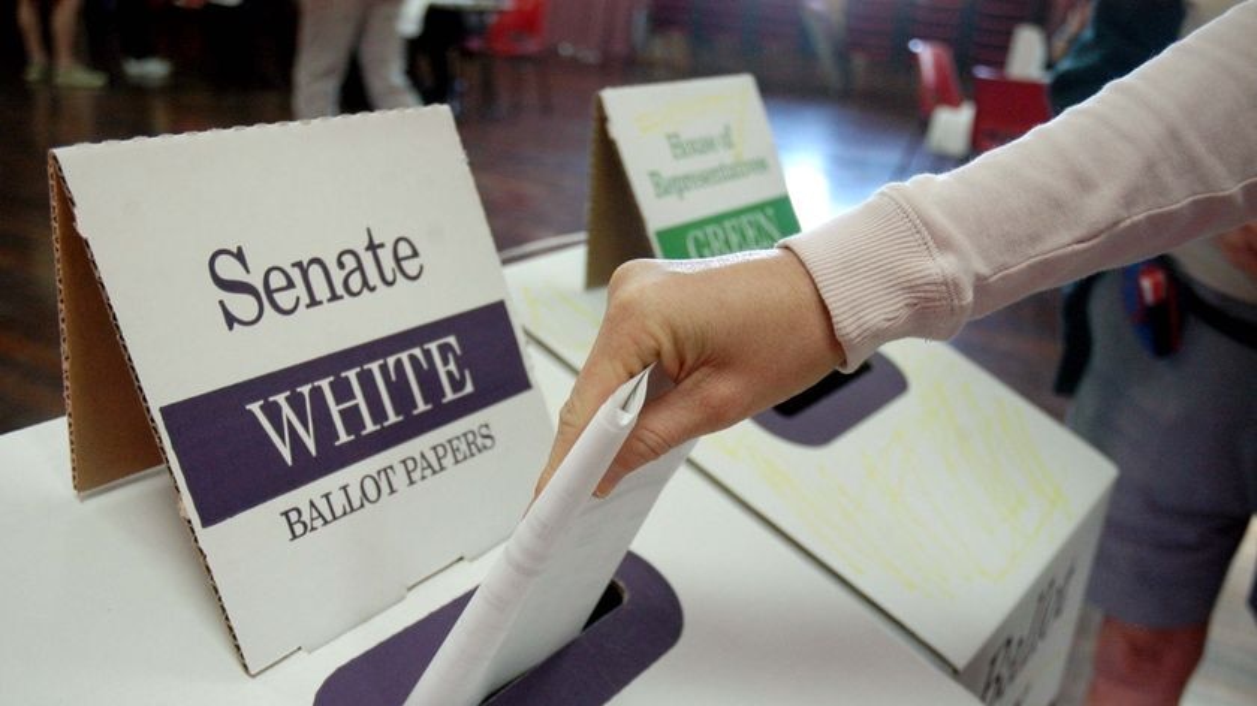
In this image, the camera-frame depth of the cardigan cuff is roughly 57.1 centimeters.
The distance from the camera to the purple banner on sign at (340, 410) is 62.9 centimeters.
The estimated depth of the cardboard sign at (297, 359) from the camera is 61.5 centimeters.
